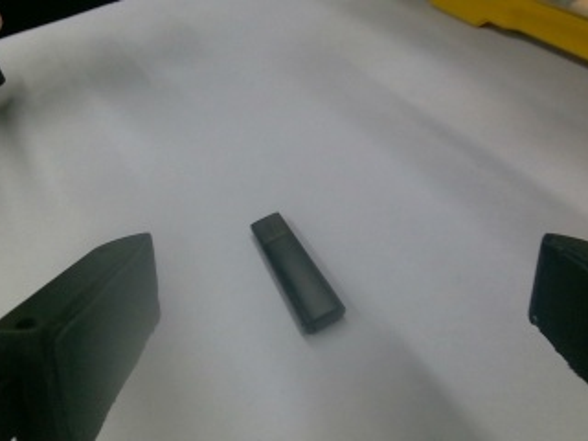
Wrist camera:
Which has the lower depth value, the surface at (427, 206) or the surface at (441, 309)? The surface at (441, 309) is closer.
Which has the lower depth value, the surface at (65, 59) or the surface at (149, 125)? The surface at (149, 125) is closer.
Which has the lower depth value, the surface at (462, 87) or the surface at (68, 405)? The surface at (68, 405) is closer.
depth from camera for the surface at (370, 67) Roughly 27.4cm.
